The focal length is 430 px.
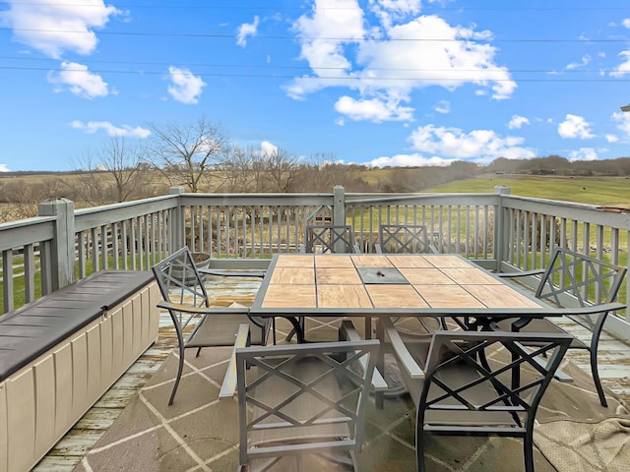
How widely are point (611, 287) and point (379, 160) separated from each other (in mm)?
6572

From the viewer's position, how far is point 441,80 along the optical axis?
1202 cm

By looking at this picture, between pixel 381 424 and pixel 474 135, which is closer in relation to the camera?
pixel 381 424

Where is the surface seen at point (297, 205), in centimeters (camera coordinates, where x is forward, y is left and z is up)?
(570, 23, 41)

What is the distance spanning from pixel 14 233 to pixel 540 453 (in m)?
2.88

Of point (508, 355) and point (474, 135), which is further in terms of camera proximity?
point (474, 135)

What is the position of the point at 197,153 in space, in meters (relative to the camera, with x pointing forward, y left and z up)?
(10.04, 2.72, 1.90)

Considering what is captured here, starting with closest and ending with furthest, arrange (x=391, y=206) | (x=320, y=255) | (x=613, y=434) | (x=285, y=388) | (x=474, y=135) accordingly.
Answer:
1. (x=285, y=388)
2. (x=613, y=434)
3. (x=320, y=255)
4. (x=391, y=206)
5. (x=474, y=135)

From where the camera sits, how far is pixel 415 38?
11.1 meters

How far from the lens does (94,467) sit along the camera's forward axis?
184 centimetres

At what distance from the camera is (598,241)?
366cm

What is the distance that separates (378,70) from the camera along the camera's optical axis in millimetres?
11711

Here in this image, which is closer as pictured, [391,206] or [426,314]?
[426,314]

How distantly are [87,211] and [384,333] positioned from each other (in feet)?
7.57

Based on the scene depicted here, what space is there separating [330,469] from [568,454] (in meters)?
1.09

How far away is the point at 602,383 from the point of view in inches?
104

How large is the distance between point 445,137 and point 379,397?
32.9ft

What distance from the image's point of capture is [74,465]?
1.86 metres

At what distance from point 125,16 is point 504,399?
13126 mm

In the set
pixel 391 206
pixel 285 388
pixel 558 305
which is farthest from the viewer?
pixel 391 206

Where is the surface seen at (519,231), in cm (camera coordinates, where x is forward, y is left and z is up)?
(519, -244, 5)

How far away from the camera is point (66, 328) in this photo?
1988mm

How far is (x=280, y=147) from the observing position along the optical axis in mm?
9469
